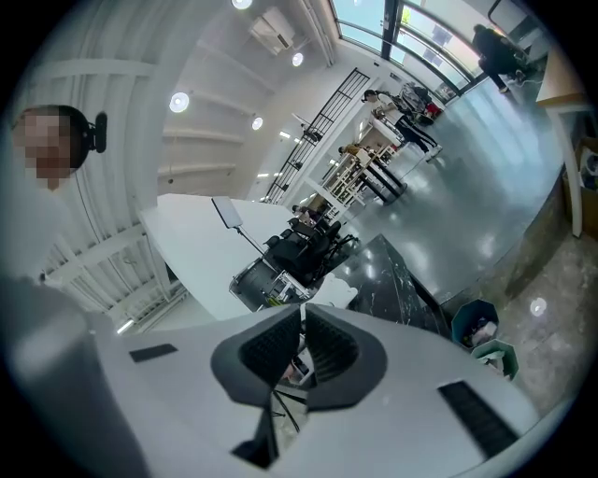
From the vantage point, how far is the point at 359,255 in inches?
22.03

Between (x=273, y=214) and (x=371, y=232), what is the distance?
2.822 meters

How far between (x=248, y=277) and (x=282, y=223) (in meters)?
2.369

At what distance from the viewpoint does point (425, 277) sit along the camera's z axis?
820 millimetres

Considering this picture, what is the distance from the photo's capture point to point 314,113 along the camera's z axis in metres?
4.890

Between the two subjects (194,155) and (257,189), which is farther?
(257,189)

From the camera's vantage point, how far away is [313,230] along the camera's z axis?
8.853ft

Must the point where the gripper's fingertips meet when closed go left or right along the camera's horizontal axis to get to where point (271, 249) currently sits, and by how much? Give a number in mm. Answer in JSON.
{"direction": "left", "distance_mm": 456}

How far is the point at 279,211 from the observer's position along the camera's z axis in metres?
4.553

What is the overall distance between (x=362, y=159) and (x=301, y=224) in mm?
1664

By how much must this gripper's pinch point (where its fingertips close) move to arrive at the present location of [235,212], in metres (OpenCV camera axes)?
(-0.813, -0.351, 1.578)

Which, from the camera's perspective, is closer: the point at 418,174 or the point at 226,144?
the point at 418,174

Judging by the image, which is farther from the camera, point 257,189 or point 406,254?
point 257,189

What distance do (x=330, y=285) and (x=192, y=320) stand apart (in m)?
5.320

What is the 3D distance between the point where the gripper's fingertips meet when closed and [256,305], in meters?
1.853

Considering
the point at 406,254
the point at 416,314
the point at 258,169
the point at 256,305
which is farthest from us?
the point at 258,169

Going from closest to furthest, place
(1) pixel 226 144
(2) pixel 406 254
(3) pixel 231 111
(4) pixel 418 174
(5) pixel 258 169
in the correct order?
(2) pixel 406 254, (4) pixel 418 174, (3) pixel 231 111, (1) pixel 226 144, (5) pixel 258 169

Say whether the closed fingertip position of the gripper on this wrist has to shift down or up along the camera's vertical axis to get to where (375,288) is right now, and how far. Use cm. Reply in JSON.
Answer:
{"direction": "down", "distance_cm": 8.1}

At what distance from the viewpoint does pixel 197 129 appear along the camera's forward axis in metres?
3.837

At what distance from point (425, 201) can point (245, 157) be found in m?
7.459

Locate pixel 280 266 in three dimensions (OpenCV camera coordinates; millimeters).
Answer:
(-310, 476, 2148)

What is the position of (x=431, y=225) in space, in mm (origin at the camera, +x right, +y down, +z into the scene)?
(1283, -103, 1098)

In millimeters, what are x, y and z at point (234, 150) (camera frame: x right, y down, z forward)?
(-3294, -4272, 6090)

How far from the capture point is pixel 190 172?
4.849 metres

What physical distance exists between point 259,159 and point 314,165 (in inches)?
111.50

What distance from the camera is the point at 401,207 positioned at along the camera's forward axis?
1.863m

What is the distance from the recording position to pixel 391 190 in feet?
6.767
